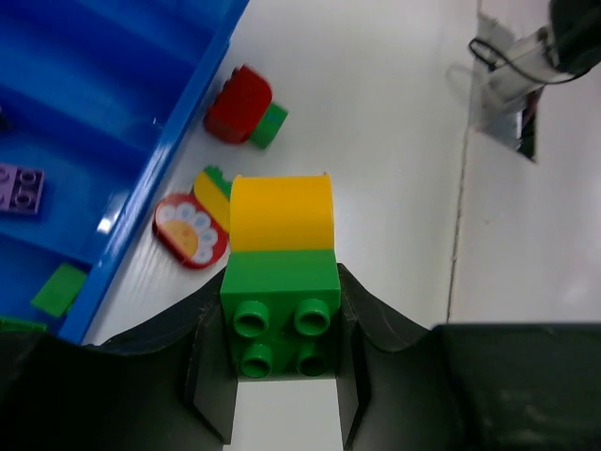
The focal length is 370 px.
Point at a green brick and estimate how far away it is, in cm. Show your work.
Pixel: (269, 124)
Edge pixels: (257, 145), (280, 107)
Span in the image = √((280 − 257)² + (145 − 107)²) = 44 px
Actual span ≈ 4.1 cm
Distance from the camera = focal length × actual span ÷ span in the image = 370 × 4.1 ÷ 44 = 34.5 cm
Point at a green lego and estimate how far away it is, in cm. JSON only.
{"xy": [280, 296], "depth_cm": 10.3}
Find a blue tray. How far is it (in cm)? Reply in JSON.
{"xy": [105, 79], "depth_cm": 30.9}
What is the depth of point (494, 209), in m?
0.472
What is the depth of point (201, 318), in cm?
8.8
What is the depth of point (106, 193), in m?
0.289
